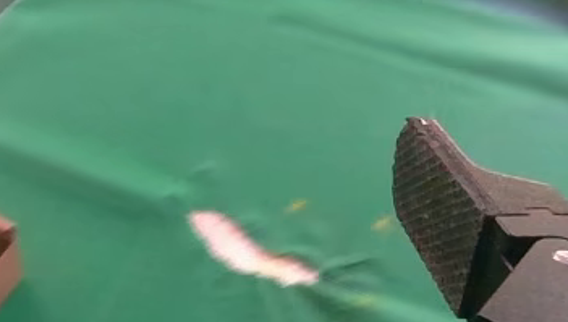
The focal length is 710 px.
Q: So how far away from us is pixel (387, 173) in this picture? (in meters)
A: The camera is 0.595 meters from pixel (387, 173).
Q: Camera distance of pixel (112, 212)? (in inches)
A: Roughly 20.6 inches from the viewpoint.
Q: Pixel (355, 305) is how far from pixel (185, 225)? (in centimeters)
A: Around 13.0 centimeters, point to point.
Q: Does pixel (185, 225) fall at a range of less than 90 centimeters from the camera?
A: Yep.
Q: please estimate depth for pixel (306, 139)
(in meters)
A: About 0.606 meters.
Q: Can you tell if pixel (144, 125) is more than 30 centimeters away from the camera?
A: Yep.
